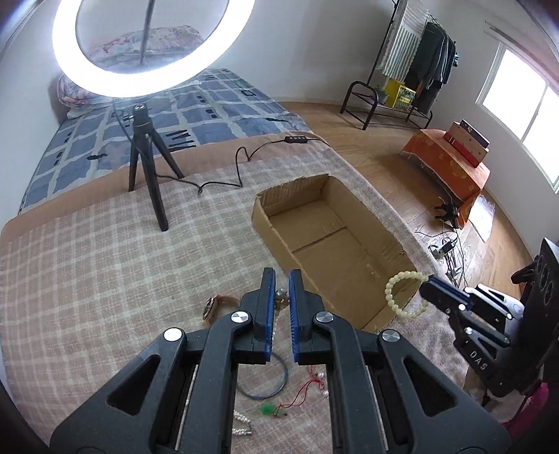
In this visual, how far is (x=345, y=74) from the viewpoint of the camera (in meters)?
1.723

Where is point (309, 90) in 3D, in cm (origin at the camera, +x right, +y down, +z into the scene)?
(26.7, -120.9, 172.8)

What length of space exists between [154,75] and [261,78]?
156.7 centimetres

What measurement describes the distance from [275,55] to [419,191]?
1.468 m

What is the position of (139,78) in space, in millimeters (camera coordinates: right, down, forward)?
(-175, -177, 181)

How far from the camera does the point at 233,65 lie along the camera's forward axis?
1242mm

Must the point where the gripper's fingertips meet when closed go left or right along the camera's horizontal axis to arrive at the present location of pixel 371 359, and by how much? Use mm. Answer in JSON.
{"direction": "right", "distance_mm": 32}

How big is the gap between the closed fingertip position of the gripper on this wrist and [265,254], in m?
0.208

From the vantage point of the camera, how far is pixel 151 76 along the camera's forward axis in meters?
0.188

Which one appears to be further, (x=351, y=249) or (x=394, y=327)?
(x=351, y=249)

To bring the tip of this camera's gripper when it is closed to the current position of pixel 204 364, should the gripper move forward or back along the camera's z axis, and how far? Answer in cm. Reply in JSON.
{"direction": "back", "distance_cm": 8.1}

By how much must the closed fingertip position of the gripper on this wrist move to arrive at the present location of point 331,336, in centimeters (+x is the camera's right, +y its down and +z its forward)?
(1.8, 0.6, -6.4)

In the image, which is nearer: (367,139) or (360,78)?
(367,139)

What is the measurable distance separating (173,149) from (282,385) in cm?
55.4

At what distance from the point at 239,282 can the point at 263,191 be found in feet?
0.463

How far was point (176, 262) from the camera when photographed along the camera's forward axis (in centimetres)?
29.5

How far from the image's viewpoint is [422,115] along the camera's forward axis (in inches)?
83.69

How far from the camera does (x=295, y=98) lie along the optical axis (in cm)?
174.7

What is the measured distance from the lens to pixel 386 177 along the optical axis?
1.233 metres

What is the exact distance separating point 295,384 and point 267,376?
0.038m

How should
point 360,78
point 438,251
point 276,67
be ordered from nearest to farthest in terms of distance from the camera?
point 438,251 < point 276,67 < point 360,78

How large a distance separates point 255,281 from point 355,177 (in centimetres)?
36.8

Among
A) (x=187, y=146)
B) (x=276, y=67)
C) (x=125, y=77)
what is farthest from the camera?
(x=276, y=67)

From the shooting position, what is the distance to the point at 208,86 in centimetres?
86.9

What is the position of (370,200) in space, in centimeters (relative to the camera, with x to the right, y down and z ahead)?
(20.9, -4.7, 47.1)

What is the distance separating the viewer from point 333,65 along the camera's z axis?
1584 millimetres

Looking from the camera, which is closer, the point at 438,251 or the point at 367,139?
the point at 438,251
